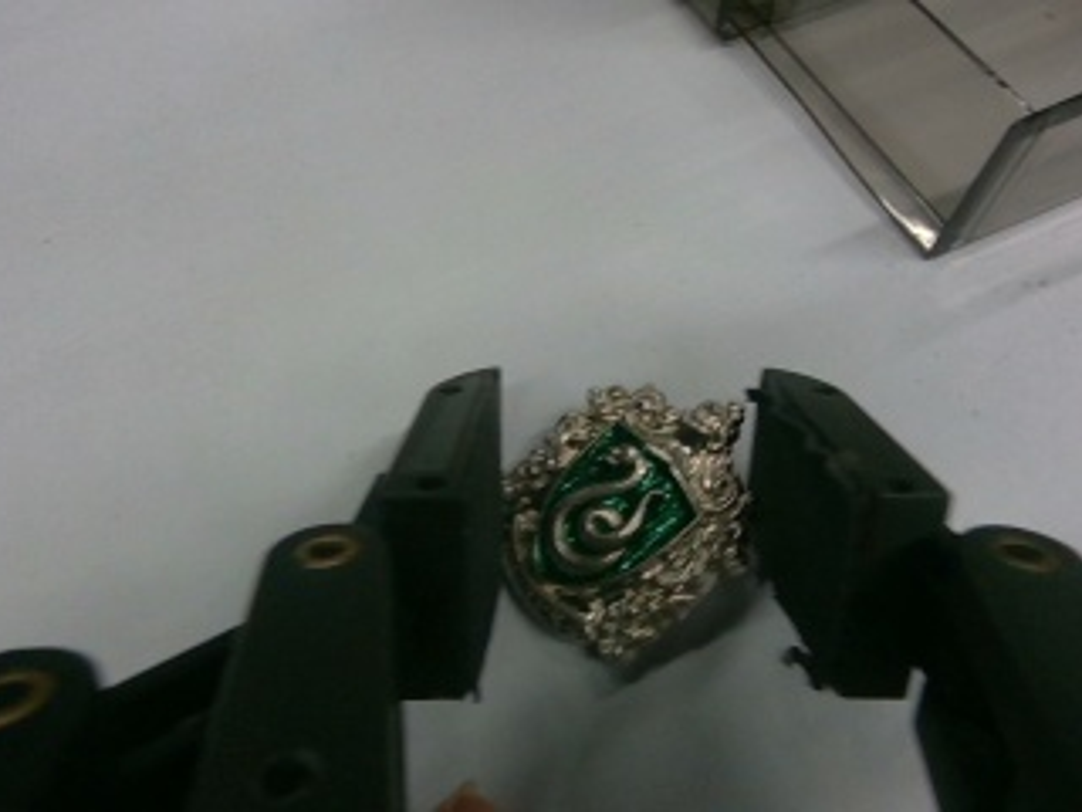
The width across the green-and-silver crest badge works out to 3.2 cm.
